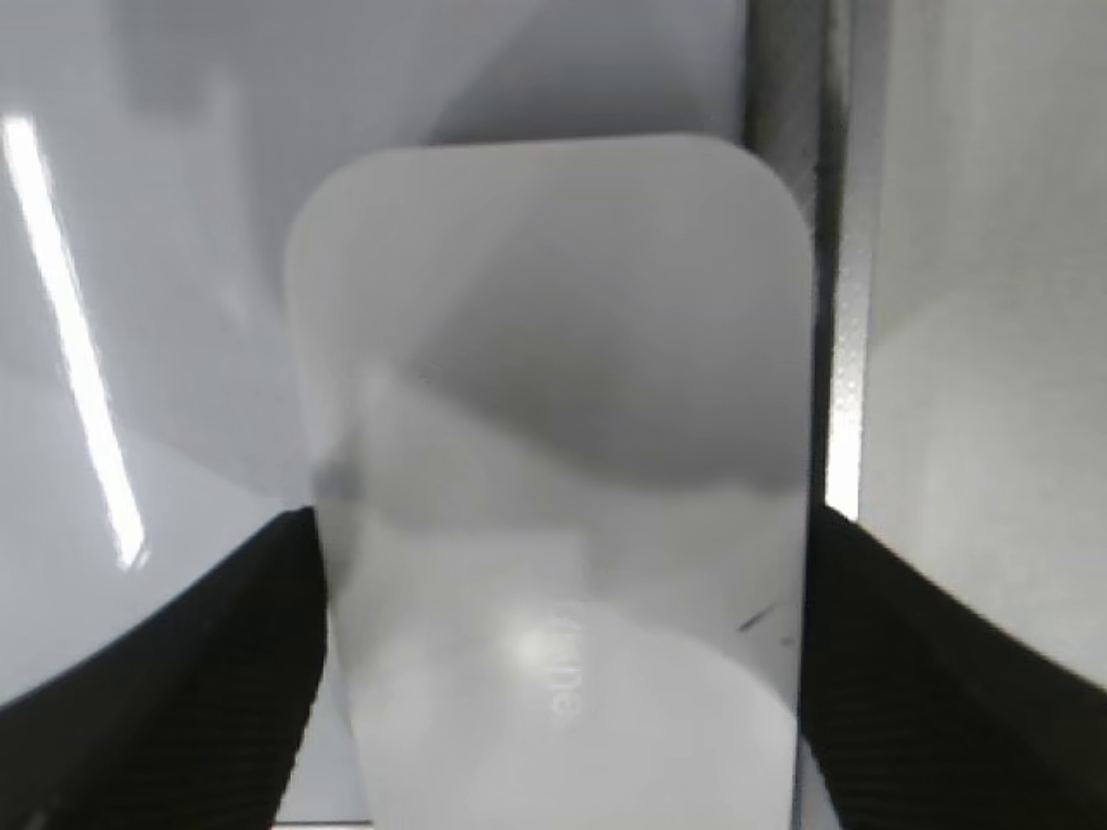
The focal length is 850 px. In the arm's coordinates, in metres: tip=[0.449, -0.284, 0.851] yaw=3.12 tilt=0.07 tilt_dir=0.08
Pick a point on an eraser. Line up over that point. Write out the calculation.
Eraser: pixel (554, 469)
Going straight down, the gripper lands at: (549, 561)
Gap right in the image ≈ 0.001 m
Gap up in the image ≈ 0.019 m
Image right, in the arm's axes = (cos(yaw), sin(yaw)) = (cos(3.12), sin(3.12)) = (-1.000, 0.022)
Image up, in the arm's axes = (-sin(yaw), cos(yaw)) = (-0.022, -1.000)
Move = gap right * image right + gap up * image up = 0.001 * (-1.000, 0.022) + 0.019 * (-0.022, -1.000) = (-0.001, -0.019) m
Goal = tip + move = (0.449, -0.284) + (-0.001, -0.019) = (0.448, -0.303) m
Length of the move = sqrt((-0.001)^2 + (-0.019)^2) = 0.019 m
Lined up before the move (within 0.02 m)? 0.019 < 0.02, so yes
